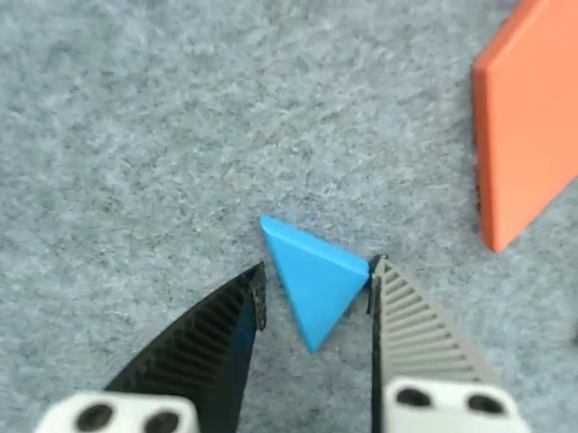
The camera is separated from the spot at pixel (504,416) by 7 centimeters.
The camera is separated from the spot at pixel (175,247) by 12 centimeters.
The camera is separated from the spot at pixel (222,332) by 10 centimeters.
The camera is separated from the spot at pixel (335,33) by 9 centimeters.
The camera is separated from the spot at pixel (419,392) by 7 centimeters.
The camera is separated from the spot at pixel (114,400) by 7 centimeters.
